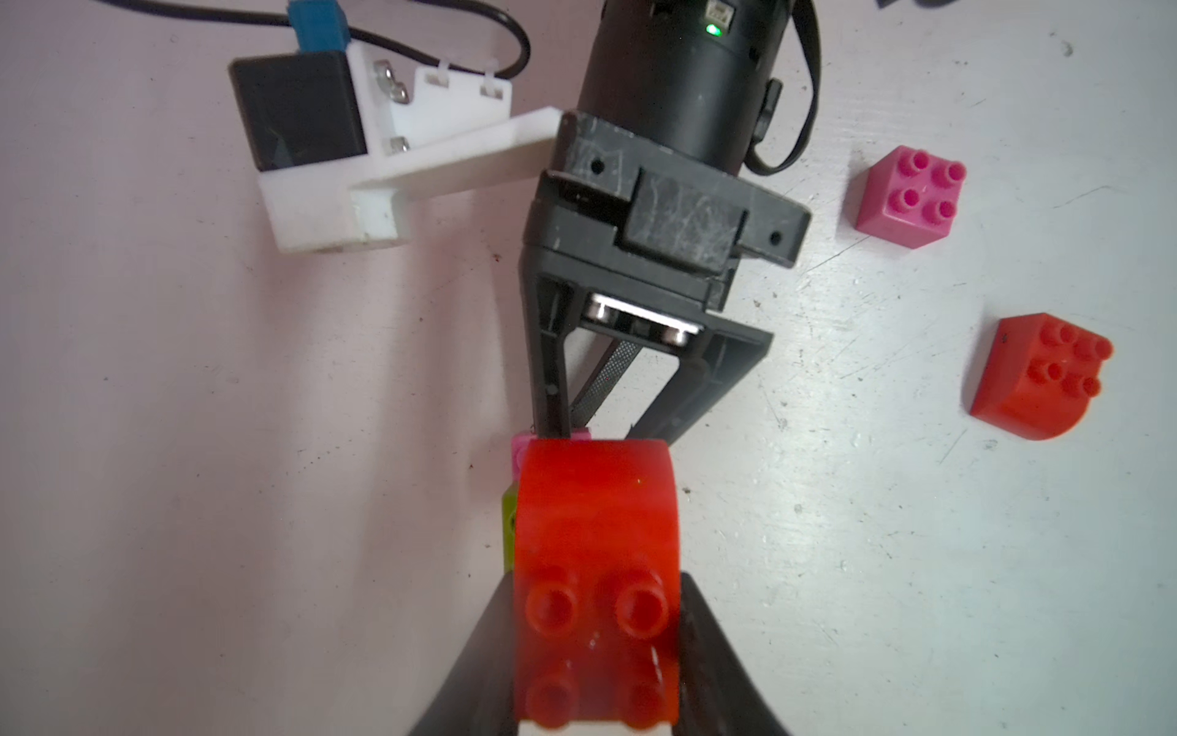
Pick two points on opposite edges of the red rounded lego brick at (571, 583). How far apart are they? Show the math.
Real size ~ 3.0 cm
Endpoints: (512, 583), (681, 584)
Size in pixels = sqrt((681 - 512)**2 + (584 - 583)**2) = 169 px
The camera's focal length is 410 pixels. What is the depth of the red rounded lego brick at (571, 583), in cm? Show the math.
Depth = focal length * real size / size in pixels = 410 * 3.0 / 169 = 7.3 cm
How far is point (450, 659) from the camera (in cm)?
19.3
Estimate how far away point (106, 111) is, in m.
0.203
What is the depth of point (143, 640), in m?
0.194
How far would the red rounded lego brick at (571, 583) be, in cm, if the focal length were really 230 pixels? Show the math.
Depth = focal length * real size / size in pixels = 230 * 3.0 / 169 = 4.1 cm
